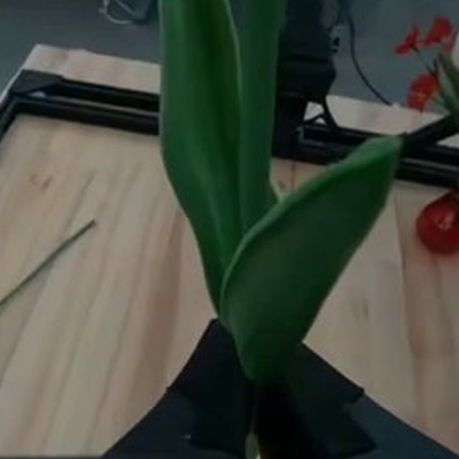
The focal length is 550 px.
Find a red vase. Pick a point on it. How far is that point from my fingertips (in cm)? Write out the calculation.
Where the fingertips would meet: at (258, 352), depth ≈ 11.0 cm
Red vase: at (446, 216), depth ≈ 65.9 cm
Forward = object depth - fingertip depth = 65.9 - 11.0 = 54.9 cm
Right of the fingertips ≈ 27.8 cm
Down from the fingertips ≈ -6.7 cm
Total distance = √(forward² + right² + down²) = √(54.9² + 27.8² + (-6.7)²) = 61.9 cm
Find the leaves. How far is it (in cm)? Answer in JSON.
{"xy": [248, 361], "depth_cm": 8.5}
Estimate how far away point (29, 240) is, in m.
0.615
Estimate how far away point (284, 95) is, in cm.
69.8
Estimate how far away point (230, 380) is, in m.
0.078
